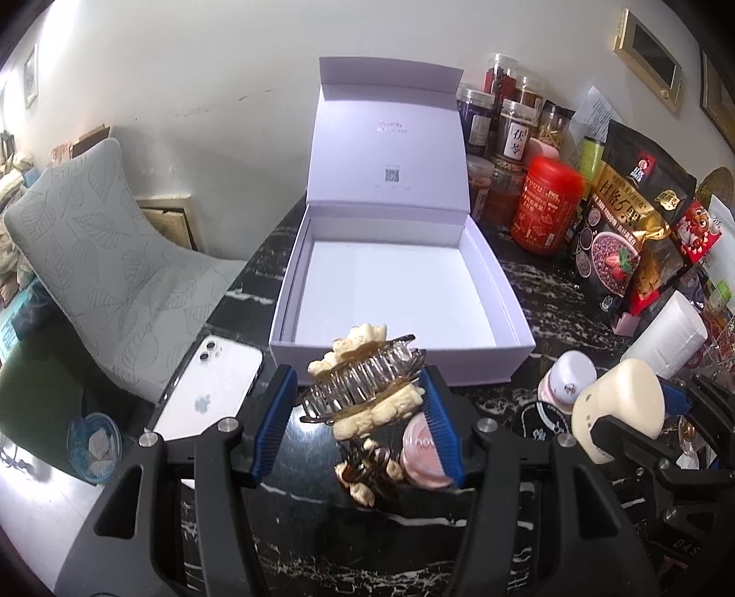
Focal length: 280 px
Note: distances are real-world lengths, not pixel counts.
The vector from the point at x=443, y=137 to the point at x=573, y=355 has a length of 34.1 centimeters.
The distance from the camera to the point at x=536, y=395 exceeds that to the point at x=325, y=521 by 7.8 centimeters.
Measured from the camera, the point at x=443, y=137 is 36.3 centimeters away.
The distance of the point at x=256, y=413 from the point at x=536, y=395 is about 27.2 centimeters.
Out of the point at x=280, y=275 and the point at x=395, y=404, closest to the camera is the point at x=395, y=404.
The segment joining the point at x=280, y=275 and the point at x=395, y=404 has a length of 27.7 centimeters.
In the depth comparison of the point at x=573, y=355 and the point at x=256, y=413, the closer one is the point at x=256, y=413.
